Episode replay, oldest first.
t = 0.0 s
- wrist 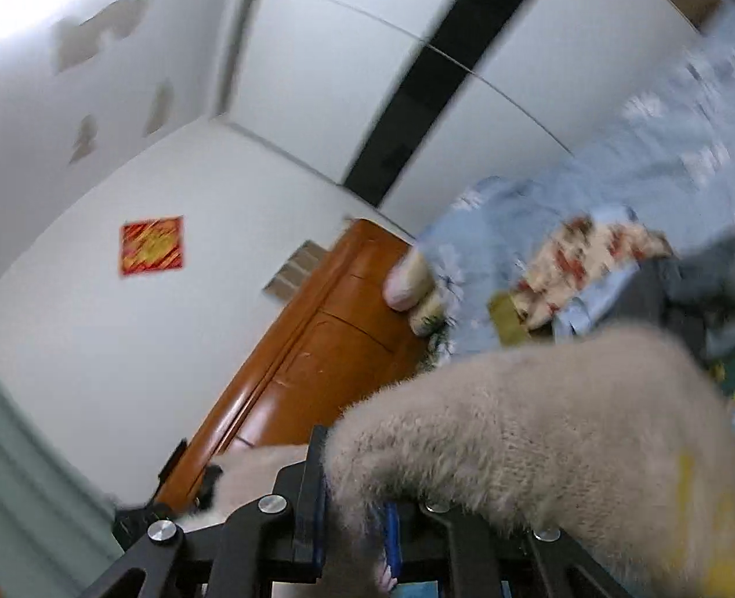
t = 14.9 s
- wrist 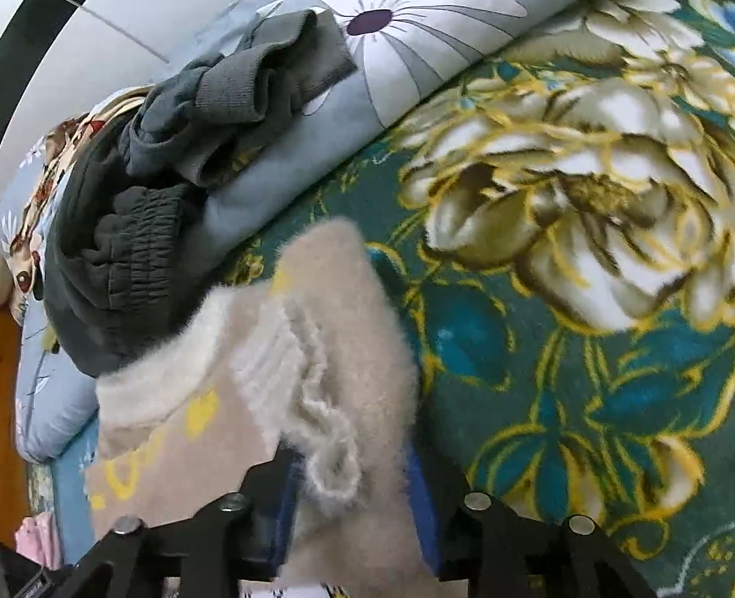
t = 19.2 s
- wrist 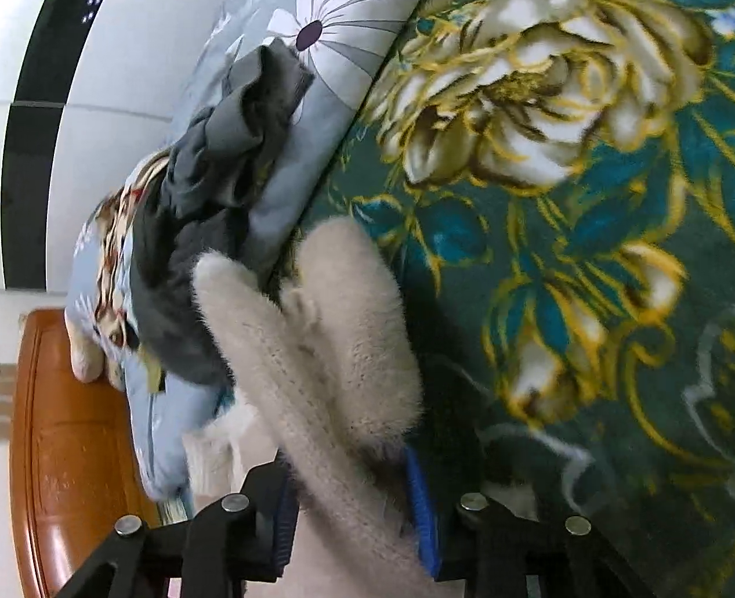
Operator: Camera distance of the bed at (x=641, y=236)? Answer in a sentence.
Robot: Relative to the camera, the bed at (x=641, y=236) sits at a depth of 0.12 m.
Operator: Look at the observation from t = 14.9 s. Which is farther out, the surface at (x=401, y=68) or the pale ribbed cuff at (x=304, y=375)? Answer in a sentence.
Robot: Comparing the surface at (x=401, y=68) with the pale ribbed cuff at (x=304, y=375), the object at greater depth is the surface at (x=401, y=68).
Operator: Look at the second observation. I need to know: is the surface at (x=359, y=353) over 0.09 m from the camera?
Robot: Yep.
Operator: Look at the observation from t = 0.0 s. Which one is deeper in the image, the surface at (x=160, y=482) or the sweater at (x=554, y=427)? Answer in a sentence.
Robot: For the sweater at (x=554, y=427) versus the surface at (x=160, y=482), the deeper object is the surface at (x=160, y=482).
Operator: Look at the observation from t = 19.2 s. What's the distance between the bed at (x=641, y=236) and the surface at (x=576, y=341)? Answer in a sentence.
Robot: The bed at (x=641, y=236) and the surface at (x=576, y=341) sit about 0.06 m from each other.
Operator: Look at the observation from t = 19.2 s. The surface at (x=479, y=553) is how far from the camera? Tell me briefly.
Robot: The depth of the surface at (x=479, y=553) is 0.06 m.
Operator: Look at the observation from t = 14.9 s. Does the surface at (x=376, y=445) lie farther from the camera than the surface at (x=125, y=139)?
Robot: Nope.
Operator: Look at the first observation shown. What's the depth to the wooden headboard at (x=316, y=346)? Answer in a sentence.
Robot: The distance from the camera to the wooden headboard at (x=316, y=346) is 1.47 m.
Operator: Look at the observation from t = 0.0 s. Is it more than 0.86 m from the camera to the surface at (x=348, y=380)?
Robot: Yep.
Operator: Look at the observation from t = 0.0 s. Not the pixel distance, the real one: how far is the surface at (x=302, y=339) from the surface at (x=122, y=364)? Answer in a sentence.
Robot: The actual distance between the surface at (x=302, y=339) and the surface at (x=122, y=364) is close to 0.82 m.
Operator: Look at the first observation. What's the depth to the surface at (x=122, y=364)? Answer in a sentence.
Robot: Seen from the camera, the surface at (x=122, y=364) lies at a depth of 1.27 m.
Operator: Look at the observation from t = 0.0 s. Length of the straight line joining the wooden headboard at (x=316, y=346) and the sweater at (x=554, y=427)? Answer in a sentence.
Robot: The actual distance between the wooden headboard at (x=316, y=346) and the sweater at (x=554, y=427) is close to 1.42 m.
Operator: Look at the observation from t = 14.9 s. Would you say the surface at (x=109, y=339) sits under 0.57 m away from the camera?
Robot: Yep.
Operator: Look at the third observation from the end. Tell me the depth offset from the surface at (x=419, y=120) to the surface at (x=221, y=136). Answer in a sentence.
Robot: Relative to the camera, the surface at (x=221, y=136) is deeper than the surface at (x=419, y=120) by 0.42 m.
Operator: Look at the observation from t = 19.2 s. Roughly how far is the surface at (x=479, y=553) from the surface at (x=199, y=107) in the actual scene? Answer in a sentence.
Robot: The straight-line distance between the surface at (x=479, y=553) and the surface at (x=199, y=107) is 0.92 m.
